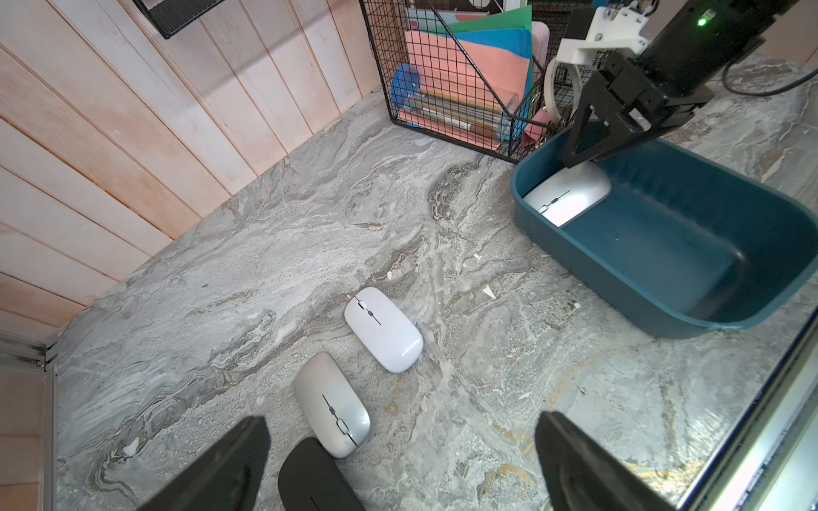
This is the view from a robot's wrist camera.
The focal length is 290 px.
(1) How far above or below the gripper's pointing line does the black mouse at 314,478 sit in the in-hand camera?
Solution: 8.6 inches down
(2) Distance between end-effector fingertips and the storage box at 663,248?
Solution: 14.8 inches
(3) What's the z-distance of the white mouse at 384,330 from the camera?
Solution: 13.0 inches
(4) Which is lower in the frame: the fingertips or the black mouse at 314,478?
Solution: the black mouse at 314,478
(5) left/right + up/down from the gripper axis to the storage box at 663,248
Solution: 11.5 inches right, 1.7 inches down
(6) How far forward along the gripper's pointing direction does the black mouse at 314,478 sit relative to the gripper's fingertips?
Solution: 3.9 inches
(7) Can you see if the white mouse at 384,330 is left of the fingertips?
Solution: yes
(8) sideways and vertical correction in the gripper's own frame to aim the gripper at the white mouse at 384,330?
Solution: 0.8 inches left, 5.0 inches down
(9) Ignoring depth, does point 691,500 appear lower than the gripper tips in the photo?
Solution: yes
